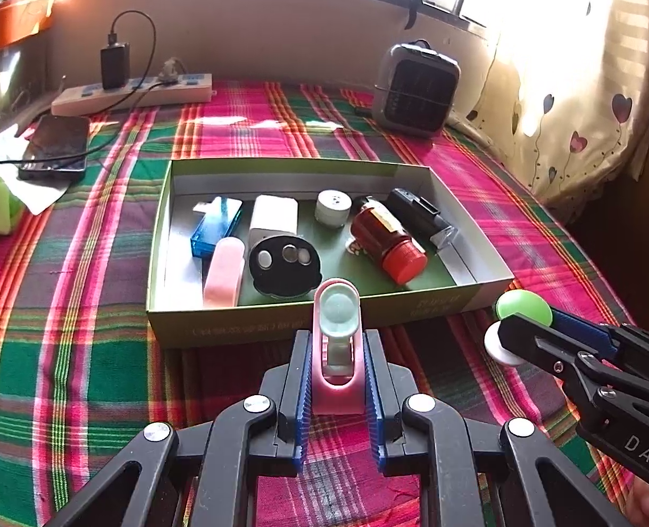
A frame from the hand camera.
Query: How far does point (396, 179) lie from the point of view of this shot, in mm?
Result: Close to 302 millimetres.
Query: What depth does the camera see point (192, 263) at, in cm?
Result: I'd say 20.7 centimetres.
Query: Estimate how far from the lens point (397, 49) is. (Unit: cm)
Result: 37.5 centimetres, roughly.
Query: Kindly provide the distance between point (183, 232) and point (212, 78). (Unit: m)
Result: Straight line: 0.411 metres.
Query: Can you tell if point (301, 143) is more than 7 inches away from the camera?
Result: yep
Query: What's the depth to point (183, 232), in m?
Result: 0.225 metres from the camera.
